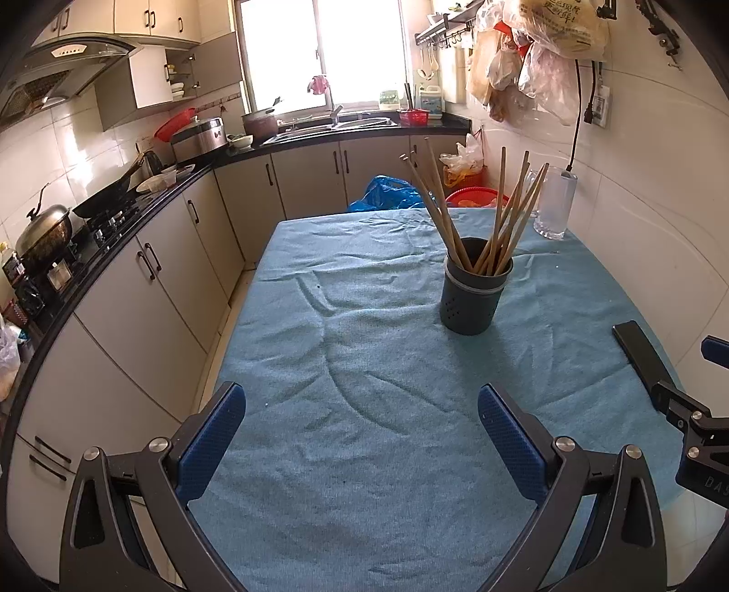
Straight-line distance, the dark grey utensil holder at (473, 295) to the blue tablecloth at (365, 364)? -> It's about 5.8in.
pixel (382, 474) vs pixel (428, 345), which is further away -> Probably pixel (428, 345).
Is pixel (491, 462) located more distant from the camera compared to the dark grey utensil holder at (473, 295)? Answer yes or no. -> No.
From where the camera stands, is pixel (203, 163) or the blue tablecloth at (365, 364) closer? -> The blue tablecloth at (365, 364) is nearer.
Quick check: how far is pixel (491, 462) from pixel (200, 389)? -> Just about 49.1in.
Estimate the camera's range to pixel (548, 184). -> Depth: 17.9in.
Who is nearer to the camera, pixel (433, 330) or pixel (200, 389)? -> It's pixel (433, 330).
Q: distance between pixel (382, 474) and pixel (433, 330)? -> roughly 7.6in
